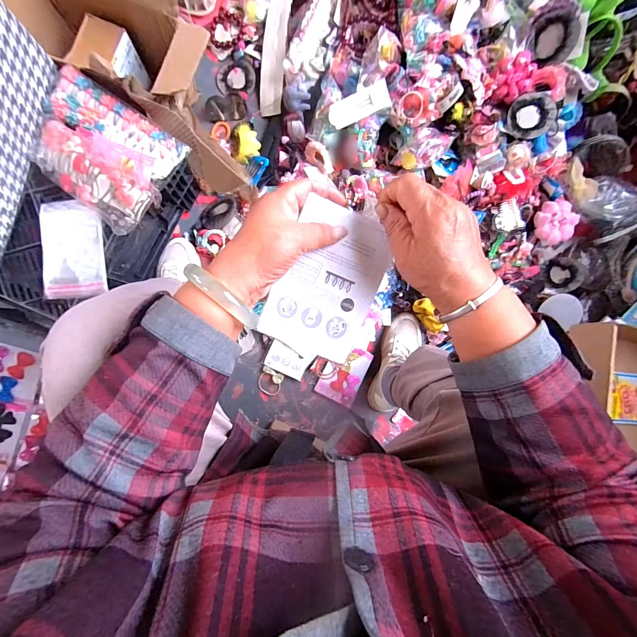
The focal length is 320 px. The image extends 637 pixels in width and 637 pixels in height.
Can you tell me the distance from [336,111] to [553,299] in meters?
0.666

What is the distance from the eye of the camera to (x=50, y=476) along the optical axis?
0.701ft

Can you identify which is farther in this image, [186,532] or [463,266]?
[463,266]

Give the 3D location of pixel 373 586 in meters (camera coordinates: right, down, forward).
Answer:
(0.030, 0.146, 0.173)

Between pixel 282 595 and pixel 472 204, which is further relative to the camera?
pixel 472 204

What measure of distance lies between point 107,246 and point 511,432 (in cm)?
64.9

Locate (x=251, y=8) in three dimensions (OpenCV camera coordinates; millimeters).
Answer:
(-160, -737, 751)

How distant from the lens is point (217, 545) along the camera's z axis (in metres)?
0.193

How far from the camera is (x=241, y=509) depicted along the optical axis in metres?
0.223

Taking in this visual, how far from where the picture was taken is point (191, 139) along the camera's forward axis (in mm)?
612

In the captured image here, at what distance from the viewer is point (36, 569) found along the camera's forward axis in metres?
0.176

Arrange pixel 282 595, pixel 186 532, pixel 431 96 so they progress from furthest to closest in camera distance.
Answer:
pixel 431 96
pixel 186 532
pixel 282 595

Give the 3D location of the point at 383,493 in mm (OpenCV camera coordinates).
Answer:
(48, 128, 231)

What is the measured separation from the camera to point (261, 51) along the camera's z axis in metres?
0.764

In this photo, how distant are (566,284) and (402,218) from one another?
2.714 ft

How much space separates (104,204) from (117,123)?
151 mm

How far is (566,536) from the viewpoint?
8.83 inches

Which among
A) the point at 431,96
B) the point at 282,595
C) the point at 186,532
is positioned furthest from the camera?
the point at 431,96

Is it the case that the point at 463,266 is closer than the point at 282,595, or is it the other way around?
the point at 282,595

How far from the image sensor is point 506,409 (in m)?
0.263

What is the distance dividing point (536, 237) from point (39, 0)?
45.09 inches

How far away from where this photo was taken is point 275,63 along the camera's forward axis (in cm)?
74.3

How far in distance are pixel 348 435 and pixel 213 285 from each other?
0.823 ft
